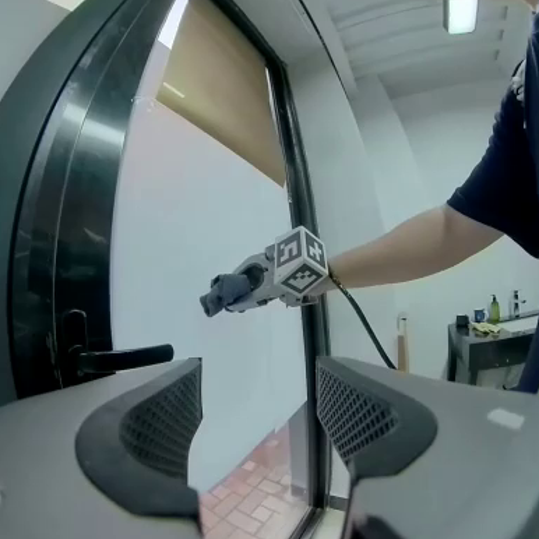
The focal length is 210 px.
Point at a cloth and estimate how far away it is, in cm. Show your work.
Location: (226, 289)
Opposite edges: (201, 305), (249, 275)
Apparent span = sqrt((249 - 201)^2 + (305 - 275)^2) = 57 px
Actual span: about 10.4 cm
Distance = focal length * actual span / apparent span = 210 * 10.4 / 57 = 38.3 cm
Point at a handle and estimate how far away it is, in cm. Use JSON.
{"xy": [120, 359], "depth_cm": 20.9}
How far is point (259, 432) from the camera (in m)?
0.48
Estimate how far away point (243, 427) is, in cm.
43.8
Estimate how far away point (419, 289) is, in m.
1.02
